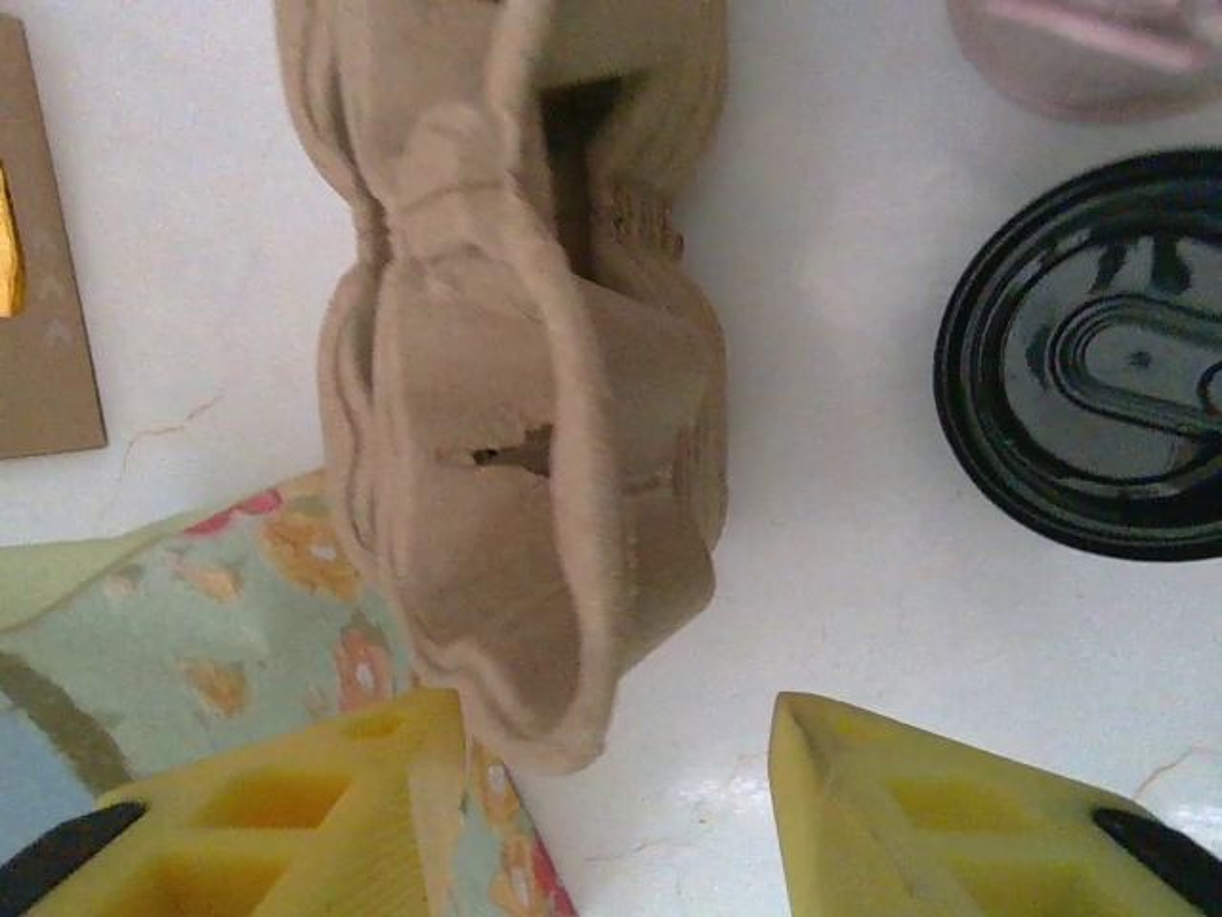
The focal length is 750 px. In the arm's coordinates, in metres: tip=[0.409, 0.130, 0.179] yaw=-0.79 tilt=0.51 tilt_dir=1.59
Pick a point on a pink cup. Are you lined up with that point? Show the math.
Pink cup: pixel (1098, 48)
Where the gripper would land: (803, 507)
Offset right in the picture: about 0.062 m
Offset up in the picture: about 0.104 m
Picture right, in the arm's axes = (cos(yaw), sin(yaw)) = (cos(-0.79), sin(-0.79)) = (0.704, -0.710)
Picture up, in the arm's axes = (-sin(yaw), cos(yaw)) = (0.710, 0.704)
Move = offset right * picture right + offset up * picture up = 0.062 * (0.704, -0.710) + 0.104 * (0.710, 0.704) = (0.117, 0.029) m
Target = tip + move = (0.409, 0.130) + (0.117, 0.029) = (0.526, 0.159) m
Length of the move = sqrt(0.117^2 + 0.029^2) = 0.121 m
Lined up (within 0.02 m)? 0.121 >= 0.02, so no
